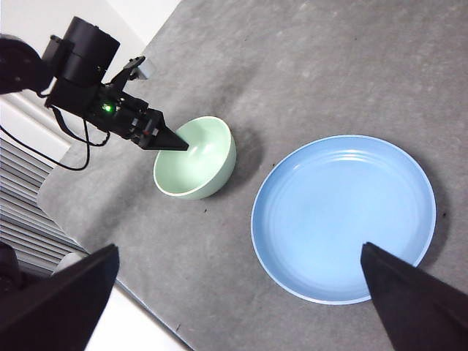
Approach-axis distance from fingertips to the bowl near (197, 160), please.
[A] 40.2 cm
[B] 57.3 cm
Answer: A
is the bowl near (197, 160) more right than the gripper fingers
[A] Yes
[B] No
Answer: B
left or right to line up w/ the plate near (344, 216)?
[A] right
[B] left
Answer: A
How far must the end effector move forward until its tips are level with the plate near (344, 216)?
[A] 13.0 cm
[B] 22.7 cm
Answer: B
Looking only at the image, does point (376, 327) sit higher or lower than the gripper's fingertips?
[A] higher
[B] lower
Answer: B
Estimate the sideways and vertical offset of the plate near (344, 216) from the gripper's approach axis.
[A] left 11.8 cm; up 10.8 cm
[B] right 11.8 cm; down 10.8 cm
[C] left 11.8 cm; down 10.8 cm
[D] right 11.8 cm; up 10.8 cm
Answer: B
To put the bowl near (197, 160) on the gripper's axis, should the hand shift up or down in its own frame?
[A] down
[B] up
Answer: A
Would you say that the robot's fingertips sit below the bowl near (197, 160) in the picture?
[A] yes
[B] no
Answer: A
